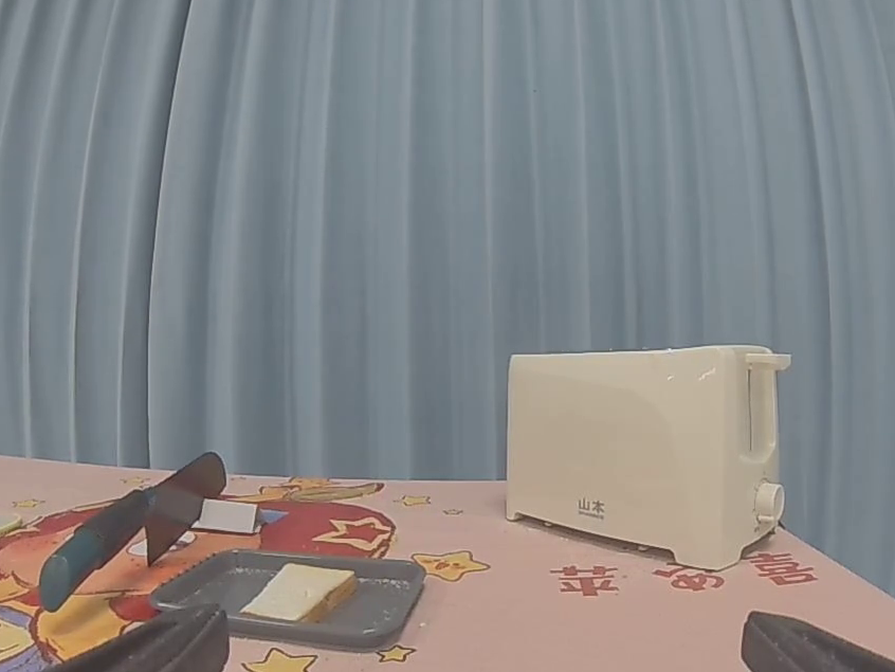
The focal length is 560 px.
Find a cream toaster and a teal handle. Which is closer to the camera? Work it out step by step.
Cream toaster: pixel (643, 449), depth ≈ 40.5 cm
Teal handle: pixel (129, 528), depth ≈ 31.2 cm
Depths: 31.2 < 40.5
Answer: teal handle
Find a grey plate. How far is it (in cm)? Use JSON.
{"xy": [372, 611], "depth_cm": 30.6}
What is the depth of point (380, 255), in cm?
121.0
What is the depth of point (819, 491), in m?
1.15
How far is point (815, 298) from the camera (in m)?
1.16
